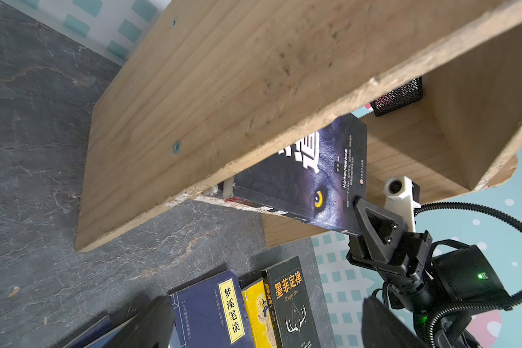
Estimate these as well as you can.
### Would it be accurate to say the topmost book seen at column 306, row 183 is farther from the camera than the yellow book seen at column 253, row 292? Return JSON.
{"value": "no"}

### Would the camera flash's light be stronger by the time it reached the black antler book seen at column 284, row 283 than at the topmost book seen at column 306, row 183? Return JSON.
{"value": "no"}

